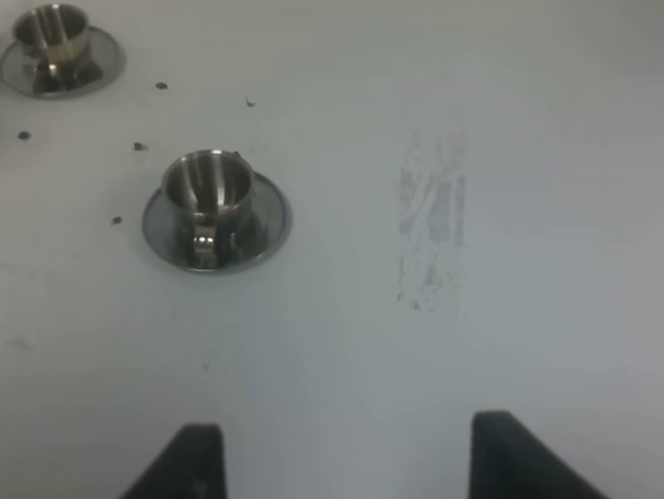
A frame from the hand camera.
Relative to the camera, pixel (568, 169) sits at a depth of 51.2 cm.
Along the camera's viewing axis, pixel (440, 344) is 41.5 cm out.
Pixel (441, 437) lies at roughly 37.8 cm from the camera.
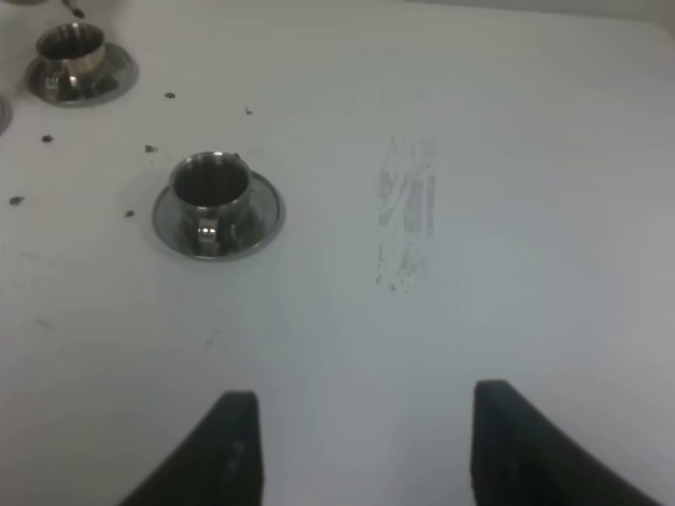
Relative to the camera, pixel (639, 348) sits at a depth of 40.8 cm.
Along the camera's viewing axis, pixel (94, 393) is 38.0 cm out.
Pixel (373, 490) lies at roughly 34.6 cm from the camera.
